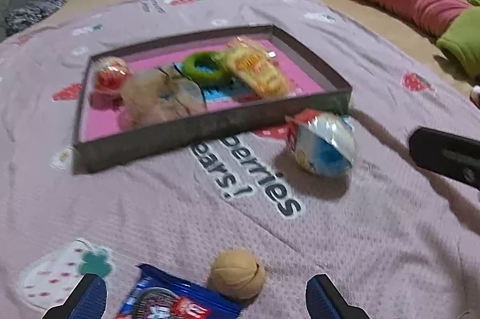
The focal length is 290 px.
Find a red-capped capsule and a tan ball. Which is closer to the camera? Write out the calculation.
Red-capped capsule: at (110, 75), depth ≈ 31.1 cm
Tan ball: at (236, 274), depth ≈ 16.1 cm
Comparison: 16.1 < 31.1
Answer: tan ball
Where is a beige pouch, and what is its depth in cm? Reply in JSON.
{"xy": [161, 96], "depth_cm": 28.2}
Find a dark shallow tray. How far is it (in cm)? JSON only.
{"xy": [208, 129], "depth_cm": 27.6}
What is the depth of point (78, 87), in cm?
38.1
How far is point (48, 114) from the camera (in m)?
0.340
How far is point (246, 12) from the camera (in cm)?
50.7
